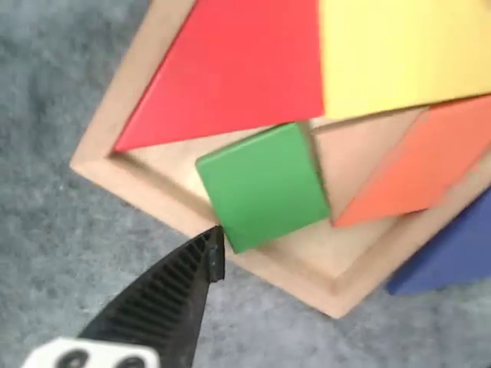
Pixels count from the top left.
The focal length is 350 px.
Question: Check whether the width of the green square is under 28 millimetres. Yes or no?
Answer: No.

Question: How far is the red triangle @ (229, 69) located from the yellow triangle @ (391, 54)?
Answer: 50 millimetres.

